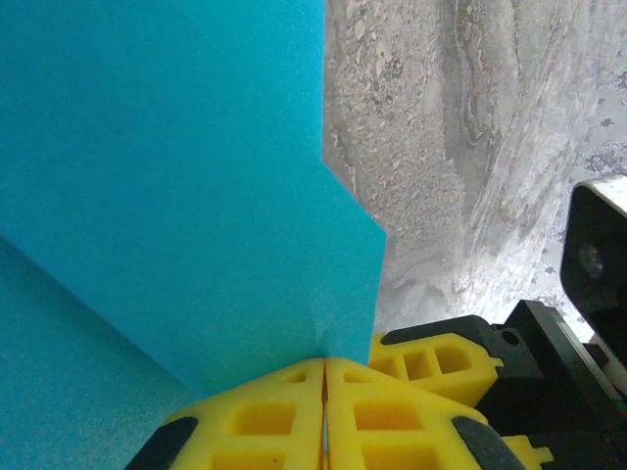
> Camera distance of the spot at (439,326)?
5.4 in.
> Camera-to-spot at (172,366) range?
2.7 in.
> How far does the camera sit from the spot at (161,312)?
2.5 in.
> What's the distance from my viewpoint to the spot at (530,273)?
20.6 in.
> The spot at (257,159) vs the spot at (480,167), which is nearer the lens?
The spot at (257,159).
